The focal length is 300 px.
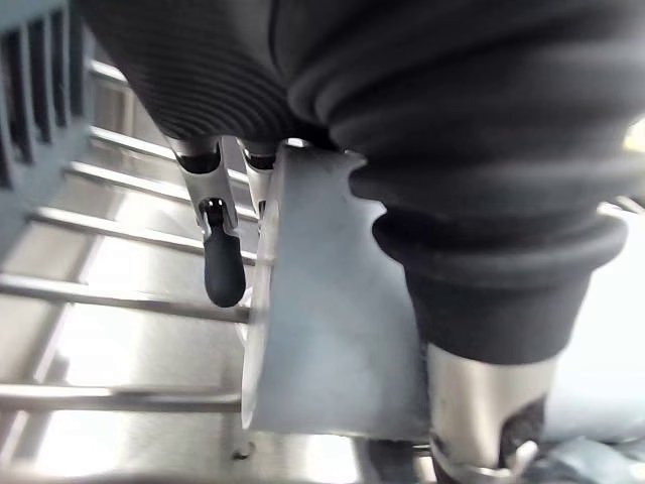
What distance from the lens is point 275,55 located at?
57mm

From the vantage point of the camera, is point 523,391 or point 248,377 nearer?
point 523,391

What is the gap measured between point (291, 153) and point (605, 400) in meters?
0.117

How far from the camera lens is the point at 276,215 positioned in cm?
9.0

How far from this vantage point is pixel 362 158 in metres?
0.091

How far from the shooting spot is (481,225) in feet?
0.170

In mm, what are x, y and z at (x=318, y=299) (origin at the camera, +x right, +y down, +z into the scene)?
(-3, 13, 80)

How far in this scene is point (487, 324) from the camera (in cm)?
5.9

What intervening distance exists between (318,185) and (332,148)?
14 millimetres

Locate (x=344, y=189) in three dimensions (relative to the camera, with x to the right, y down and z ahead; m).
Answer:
(0.004, -0.018, 0.089)

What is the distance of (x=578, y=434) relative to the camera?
0.091 m

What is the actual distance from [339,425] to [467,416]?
34 millimetres

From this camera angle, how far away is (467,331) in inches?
2.44

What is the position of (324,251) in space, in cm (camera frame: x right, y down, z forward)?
(-0.2, 0.0, 8.3)

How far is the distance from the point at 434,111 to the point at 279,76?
0.110ft

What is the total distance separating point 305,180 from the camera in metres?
0.090

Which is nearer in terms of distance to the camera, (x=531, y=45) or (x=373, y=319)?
(x=531, y=45)

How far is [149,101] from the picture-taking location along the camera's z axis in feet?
0.255

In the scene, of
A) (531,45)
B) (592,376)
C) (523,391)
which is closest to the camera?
(531,45)

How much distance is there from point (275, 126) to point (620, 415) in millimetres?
130

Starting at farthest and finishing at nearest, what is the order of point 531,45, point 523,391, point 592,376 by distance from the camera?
1. point 592,376
2. point 523,391
3. point 531,45

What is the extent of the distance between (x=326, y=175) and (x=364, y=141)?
1.32 inches

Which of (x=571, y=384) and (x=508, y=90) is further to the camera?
(x=571, y=384)
